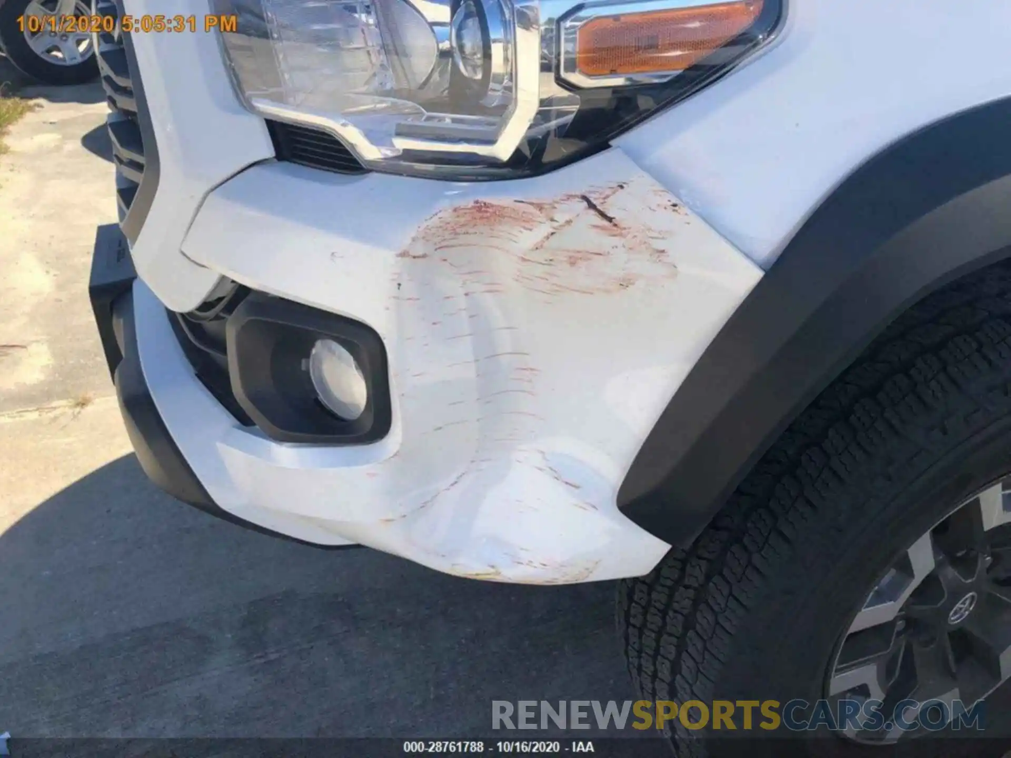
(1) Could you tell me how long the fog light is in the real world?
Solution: 0.10 meters
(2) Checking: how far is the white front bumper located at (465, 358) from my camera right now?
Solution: 1.50 meters
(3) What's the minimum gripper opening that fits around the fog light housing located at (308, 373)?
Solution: 0.21 meters
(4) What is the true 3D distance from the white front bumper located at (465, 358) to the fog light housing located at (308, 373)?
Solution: 0.24 meters
